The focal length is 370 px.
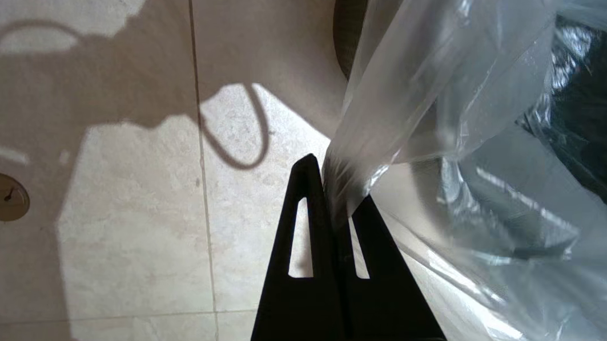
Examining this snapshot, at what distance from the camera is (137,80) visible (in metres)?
0.378

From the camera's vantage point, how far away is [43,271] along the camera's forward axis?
0.436 m

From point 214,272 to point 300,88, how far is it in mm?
256

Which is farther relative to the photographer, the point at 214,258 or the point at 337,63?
the point at 214,258

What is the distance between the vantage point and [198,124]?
0.404m

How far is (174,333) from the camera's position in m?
0.501

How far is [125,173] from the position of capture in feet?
1.344

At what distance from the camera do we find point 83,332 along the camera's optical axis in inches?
18.79

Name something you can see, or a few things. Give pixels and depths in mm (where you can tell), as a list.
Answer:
- new bag (437, 104)
- bin (347, 25): 368 mm

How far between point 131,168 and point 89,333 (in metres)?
0.250

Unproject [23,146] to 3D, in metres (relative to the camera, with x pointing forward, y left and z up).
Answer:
(0.381, 0.296, 0.025)

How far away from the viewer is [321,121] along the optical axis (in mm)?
426

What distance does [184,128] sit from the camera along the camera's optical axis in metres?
0.403

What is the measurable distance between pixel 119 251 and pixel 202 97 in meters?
0.217

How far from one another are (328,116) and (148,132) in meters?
0.196

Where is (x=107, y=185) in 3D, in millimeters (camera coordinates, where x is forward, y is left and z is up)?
(411, 222, -17)

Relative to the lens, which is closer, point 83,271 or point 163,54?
point 163,54

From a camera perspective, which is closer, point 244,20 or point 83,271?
point 244,20
